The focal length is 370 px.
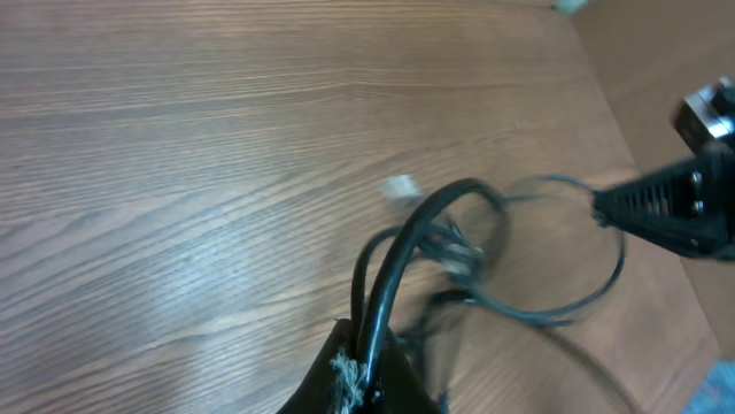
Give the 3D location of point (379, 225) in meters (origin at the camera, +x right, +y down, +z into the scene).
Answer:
(0.013, 0.022, 0.446)

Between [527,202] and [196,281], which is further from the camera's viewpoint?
[527,202]

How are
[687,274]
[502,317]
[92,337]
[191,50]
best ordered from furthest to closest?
[687,274], [502,317], [191,50], [92,337]

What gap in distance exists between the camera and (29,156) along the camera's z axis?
30.2 cm

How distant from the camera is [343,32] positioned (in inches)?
19.85

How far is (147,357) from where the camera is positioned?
0.30 meters

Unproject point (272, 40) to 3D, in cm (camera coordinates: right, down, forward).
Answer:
(-11.5, -20.0, 44.6)

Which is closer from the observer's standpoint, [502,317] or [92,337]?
[92,337]

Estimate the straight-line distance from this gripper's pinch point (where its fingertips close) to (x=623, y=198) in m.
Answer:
0.28

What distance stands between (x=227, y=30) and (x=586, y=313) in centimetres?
64.4

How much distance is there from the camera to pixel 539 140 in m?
0.65

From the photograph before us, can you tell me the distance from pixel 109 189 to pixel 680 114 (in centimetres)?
49.1

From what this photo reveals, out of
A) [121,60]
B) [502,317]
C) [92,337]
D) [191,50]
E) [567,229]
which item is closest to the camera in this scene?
[92,337]

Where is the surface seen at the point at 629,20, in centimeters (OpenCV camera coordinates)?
(53.5, -38.4, 75.7)

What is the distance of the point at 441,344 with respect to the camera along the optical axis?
17.38 inches

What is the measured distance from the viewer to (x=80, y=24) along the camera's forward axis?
0.35 metres

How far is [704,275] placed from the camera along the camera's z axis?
75.4 cm

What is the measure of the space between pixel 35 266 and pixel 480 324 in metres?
0.46

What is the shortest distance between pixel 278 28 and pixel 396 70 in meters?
0.17

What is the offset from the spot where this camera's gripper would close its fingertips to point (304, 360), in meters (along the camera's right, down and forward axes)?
(-0.061, 0.115, 0.266)

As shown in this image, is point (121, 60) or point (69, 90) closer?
point (69, 90)

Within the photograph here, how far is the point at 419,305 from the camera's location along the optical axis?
0.44 meters

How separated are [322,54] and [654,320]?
0.73m

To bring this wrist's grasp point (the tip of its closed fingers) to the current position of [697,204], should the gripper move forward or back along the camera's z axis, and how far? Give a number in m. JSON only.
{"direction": "forward", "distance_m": 0.165}

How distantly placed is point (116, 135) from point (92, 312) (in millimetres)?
155

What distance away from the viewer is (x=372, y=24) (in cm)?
53.4

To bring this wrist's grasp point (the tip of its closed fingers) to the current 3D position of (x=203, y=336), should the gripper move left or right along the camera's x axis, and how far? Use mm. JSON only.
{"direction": "left", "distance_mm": 144}
